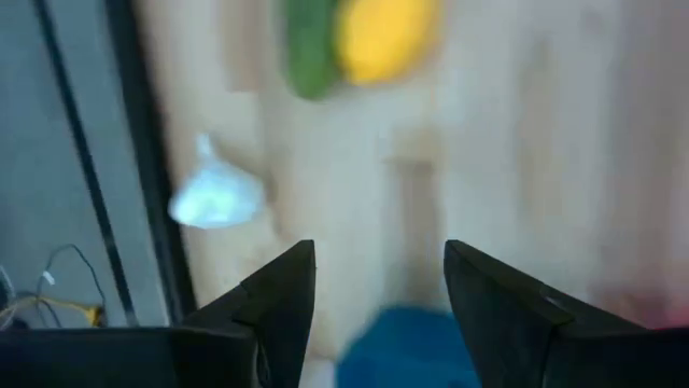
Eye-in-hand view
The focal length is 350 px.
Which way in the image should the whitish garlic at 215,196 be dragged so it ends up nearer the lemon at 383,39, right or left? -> Right.
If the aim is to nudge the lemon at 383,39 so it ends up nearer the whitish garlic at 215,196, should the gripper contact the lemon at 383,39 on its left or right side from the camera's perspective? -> Right.
